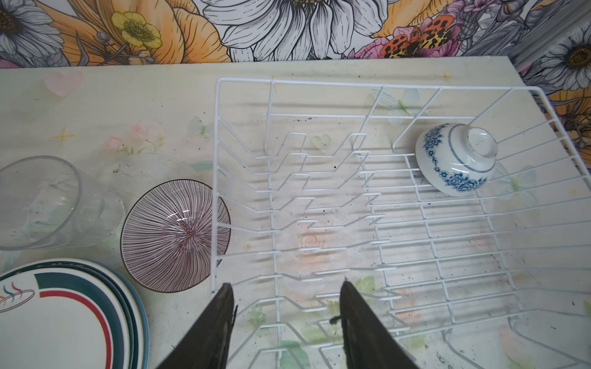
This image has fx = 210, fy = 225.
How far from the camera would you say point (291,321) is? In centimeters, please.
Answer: Seen from the camera, point (291,321) lies at a depth of 26.4 centimeters.
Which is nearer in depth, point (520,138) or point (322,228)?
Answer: Out of point (520,138) and point (322,228), closest to the camera is point (322,228).
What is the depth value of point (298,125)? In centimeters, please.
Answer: The estimated depth of point (298,125) from the camera is 35.9 centimeters.
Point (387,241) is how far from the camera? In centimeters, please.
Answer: The distance between the lens and point (387,241) is 31.1 centimeters.
